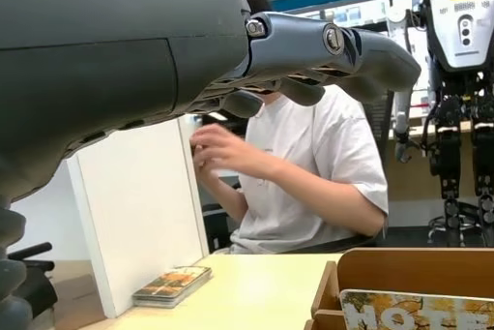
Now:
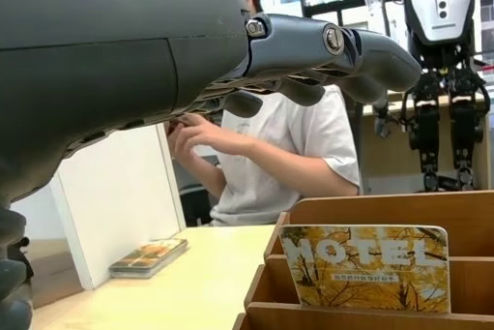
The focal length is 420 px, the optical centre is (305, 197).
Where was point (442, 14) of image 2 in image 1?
[465, 41]
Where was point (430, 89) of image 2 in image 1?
[452, 115]
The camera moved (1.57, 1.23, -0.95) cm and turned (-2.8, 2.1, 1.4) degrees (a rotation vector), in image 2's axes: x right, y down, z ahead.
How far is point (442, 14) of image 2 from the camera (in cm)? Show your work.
Match in image 1: (465, 41)
Lens distortion: small
With the camera's turn undone = (465, 41) rotated by (2.8, -2.1, -1.4) degrees = (446, 16)
Shift in x = 446 - 442 = 4 px, too small to triangulate
Estimated depth ≈ 152.4 cm
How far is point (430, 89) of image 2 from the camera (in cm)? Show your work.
Match in image 1: (452, 115)
Lens distortion: small
With the camera's turn undone = (452, 115) rotated by (2.8, -2.1, -1.4) degrees = (434, 91)
Shift in x = 434 - 430 = 4 px, too small to triangulate
Estimated depth ≈ 165.5 cm
